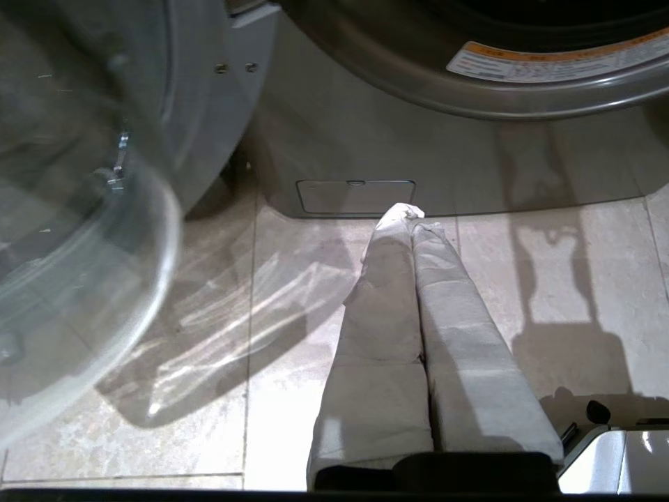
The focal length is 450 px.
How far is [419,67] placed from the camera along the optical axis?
439mm

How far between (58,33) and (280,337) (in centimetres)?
53.3

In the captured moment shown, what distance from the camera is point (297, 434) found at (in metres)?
0.65

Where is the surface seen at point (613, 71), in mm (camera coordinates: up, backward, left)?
(187, -447, -290)

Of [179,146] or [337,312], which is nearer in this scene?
[179,146]

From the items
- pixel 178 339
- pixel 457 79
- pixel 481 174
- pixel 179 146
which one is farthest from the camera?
pixel 178 339

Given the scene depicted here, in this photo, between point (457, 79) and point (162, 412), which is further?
point (162, 412)

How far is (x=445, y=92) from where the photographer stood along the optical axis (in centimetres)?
45.4

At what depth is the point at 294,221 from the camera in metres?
0.75

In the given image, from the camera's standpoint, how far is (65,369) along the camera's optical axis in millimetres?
262

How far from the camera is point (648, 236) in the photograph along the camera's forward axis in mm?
717

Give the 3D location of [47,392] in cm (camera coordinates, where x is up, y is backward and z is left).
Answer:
(-8.0, -26.1, 16.1)

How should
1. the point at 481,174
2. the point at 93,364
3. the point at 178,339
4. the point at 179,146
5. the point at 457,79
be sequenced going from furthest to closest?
the point at 178,339 > the point at 481,174 > the point at 457,79 > the point at 179,146 > the point at 93,364

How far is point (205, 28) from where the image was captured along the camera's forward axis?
0.859ft

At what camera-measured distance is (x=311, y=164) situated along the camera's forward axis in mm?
572

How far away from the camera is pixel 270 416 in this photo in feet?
2.17

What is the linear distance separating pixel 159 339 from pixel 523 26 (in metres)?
0.64

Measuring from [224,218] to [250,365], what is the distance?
245 mm

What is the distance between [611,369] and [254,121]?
62.2 cm

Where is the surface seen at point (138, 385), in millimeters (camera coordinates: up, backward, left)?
(-200, -687, 292)

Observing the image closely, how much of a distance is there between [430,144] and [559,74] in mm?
152

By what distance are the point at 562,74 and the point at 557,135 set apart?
0.08m

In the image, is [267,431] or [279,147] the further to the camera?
[267,431]
